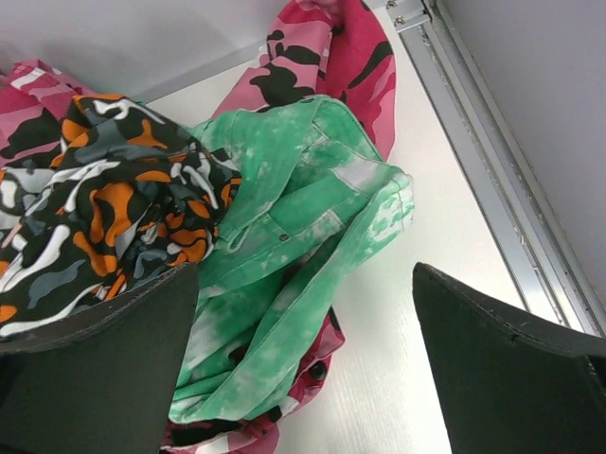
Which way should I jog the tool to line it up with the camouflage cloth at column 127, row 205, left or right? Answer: left
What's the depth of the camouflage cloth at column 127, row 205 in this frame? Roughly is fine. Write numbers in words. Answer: twenty-seven centimetres
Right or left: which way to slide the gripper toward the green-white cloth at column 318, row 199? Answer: right
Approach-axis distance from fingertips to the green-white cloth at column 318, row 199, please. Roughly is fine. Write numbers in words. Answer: fifteen centimetres
